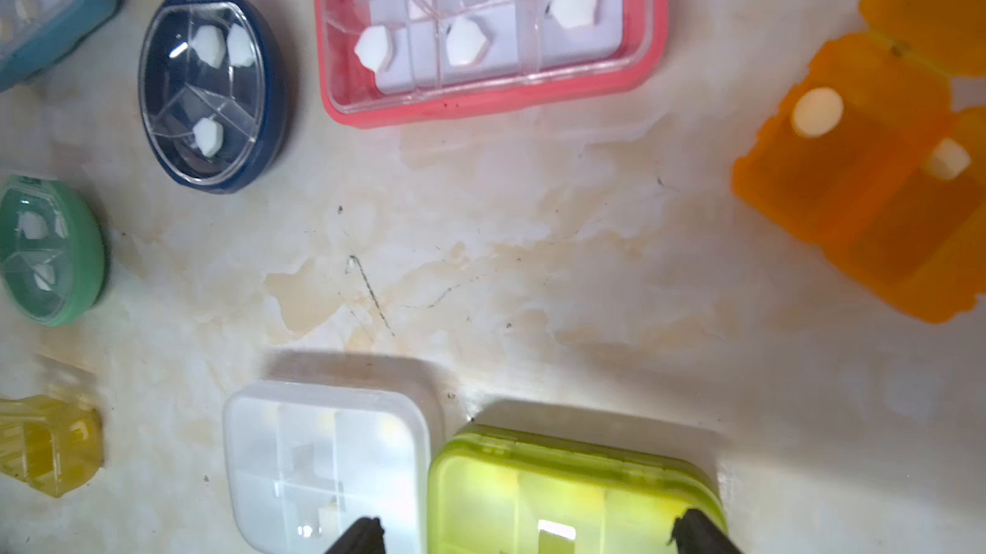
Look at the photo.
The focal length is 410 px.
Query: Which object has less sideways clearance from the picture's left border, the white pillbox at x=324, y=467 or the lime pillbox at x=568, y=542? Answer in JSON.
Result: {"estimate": "the white pillbox"}
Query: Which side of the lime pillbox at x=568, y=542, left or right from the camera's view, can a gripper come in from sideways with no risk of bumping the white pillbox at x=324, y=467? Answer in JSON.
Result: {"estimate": "right"}
